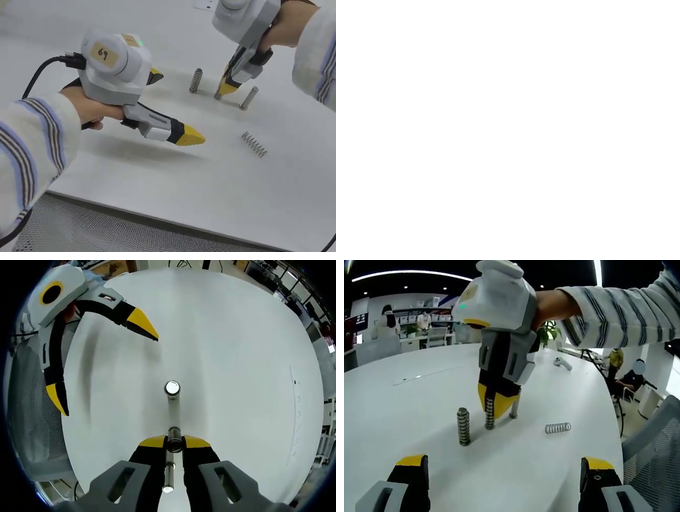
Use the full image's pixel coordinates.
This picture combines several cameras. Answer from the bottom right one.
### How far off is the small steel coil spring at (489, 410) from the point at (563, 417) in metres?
0.170 m

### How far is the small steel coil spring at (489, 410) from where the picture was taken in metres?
0.193 m

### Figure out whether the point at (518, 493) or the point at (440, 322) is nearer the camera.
The point at (518, 493)

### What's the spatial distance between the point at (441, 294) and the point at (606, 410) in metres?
6.603 m

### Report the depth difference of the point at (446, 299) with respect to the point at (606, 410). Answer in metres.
4.128 m

